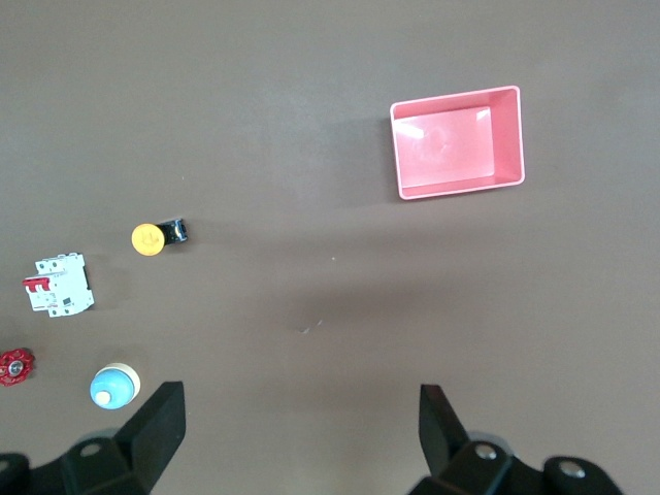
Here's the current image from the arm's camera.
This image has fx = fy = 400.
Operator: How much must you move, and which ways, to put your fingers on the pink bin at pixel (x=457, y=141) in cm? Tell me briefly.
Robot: 17.5 cm right, 15.6 cm up and 36.8 cm forward, gripper frame.
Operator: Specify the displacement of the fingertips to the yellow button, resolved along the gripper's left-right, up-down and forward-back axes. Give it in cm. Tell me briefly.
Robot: About 20.2 cm left, 3.8 cm up and 30.8 cm forward.
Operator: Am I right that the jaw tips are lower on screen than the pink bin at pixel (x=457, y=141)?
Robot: Yes.
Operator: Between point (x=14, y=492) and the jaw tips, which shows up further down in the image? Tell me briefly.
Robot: Point (x=14, y=492) is further down in the image.
